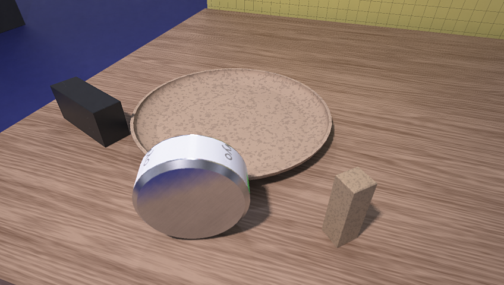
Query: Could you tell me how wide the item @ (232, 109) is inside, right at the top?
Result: approximately 23.0 centimetres
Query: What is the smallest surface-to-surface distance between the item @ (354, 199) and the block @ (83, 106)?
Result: approximately 24.1 centimetres
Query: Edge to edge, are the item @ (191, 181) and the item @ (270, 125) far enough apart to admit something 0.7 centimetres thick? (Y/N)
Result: Y
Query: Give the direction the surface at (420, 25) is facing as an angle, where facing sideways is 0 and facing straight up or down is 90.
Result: approximately 0 degrees
